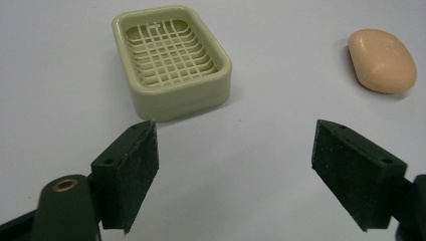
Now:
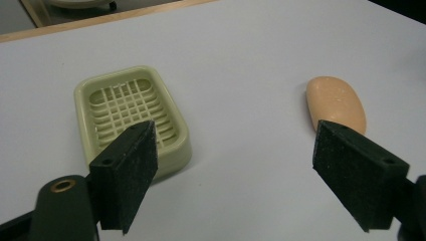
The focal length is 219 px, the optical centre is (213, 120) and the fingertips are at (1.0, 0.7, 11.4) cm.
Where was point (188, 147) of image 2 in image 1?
[230, 80]
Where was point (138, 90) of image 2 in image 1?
[174, 31]
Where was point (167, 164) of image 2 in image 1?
[208, 94]
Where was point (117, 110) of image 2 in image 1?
[155, 50]
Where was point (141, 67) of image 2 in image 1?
[178, 7]
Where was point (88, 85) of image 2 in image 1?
[125, 20]
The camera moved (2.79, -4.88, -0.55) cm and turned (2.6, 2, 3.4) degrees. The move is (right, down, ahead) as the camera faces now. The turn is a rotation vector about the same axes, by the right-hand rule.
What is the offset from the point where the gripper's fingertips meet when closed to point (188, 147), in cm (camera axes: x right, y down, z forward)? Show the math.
Same point in image 1: (230, 80)
Lens distortion: small
Without the rotation = (230, 80) rotated by (-2.6, -2, -3.4) degrees = (220, 90)
Parallax in y = 90 - 147 = -57 px
Pixels from centre = 90 - 120 = -30 px
Depth = (focal length * move down - pixels from centre * move ahead) / parallax = (219 * (-4.88) - (-30) * (-0.55)) / (-57) = (-1068.72 - 16.5) / (-57) = -1085.22 / (-57) = 19.0 cm
Right of the camera = (x - centre x) * depth / focal length = (188 - 213) * 19.0 / 219 = -2.2 cm
Down from the camera = (y - centre y) * depth / focal length = (147 - 120) * 19.0 / 219 = 2.3 cm
Offset = (right, down, depth) - fingertips = (-2.2, 2.3, 19.0) - (1.0, 0.7, 11.4) = (-3.2, 1.6, 7.6) cm
Is that point where the fingertips would close? no
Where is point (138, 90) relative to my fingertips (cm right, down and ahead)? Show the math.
Same point in image 1: (174, 31)
Lens distortion: small
Without the rotation = (174, 31) rotated by (-2.6, -2, -3.4) degrees = (162, 44)
Parallax in y = 44 - 90 = -46 px
Pixels from centre = 44 - 120 = -76 px
Depth = (focal length * move down - pixels from centre * move ahead) / parallax = (219 * (-4.88) - (-76) * (-0.55)) / (-46) = (-1068.72 - 41.8) / (-46) = -1110.52 / (-46) = 24.1 cm
Right of the camera = (x - centre x) * depth / focal length = (138 - 213) * 24.1 / 219 = -8.3 cm
Down from the camera = (y - centre y) * depth / focal length = (90 - 120) * 24.1 / 219 = -3.3 cm
Offset = (right, down, depth) - fingertips = (-8.3, -3.3, 24.1) - (1.0, 0.7, 11.4) = (-9.3, -4.0, 12.7) cm
Is that point where the fingertips would close? no
